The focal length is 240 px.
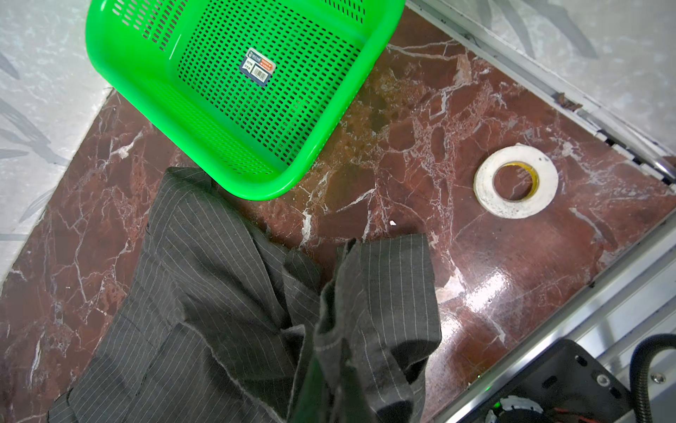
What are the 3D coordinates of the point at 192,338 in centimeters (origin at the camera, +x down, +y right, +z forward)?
(17.9, -21.1, 36.5)

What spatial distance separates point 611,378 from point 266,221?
1.322ft

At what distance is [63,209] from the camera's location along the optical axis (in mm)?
476

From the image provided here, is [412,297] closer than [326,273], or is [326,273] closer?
[412,297]

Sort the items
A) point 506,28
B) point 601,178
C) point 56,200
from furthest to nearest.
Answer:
point 56,200 → point 506,28 → point 601,178

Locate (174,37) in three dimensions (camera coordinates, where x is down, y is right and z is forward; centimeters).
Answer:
(-26.5, -24.9, 38.3)

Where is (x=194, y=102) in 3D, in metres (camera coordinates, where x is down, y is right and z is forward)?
(-0.164, -0.212, 0.374)

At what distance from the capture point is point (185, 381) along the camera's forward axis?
0.371m

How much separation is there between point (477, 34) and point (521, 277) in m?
0.271

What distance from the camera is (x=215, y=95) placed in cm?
37.3

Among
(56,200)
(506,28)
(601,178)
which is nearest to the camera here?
(601,178)

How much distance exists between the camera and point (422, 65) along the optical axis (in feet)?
0.953

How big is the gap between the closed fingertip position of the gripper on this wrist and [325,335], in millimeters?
8

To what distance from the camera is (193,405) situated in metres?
0.363

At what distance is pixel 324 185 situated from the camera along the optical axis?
32.3 centimetres

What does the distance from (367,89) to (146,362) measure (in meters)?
0.521

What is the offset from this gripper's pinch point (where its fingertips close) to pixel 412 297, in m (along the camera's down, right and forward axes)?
(0.035, 0.092, 0.165)

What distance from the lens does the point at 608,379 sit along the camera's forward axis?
225mm

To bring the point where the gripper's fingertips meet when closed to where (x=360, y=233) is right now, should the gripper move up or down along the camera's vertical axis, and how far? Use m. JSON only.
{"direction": "up", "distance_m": 0.026}

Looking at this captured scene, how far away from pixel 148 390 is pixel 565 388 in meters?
0.567

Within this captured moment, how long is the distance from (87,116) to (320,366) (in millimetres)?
652

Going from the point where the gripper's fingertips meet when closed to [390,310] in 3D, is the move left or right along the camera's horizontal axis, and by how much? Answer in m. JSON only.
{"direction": "right", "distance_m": 0.069}

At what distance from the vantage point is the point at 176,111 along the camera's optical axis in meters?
0.310

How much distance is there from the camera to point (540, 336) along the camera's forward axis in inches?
9.86

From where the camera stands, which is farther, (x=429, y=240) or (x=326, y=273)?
(x=326, y=273)

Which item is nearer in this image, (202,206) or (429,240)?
(429,240)

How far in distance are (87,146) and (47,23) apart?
18.3 centimetres
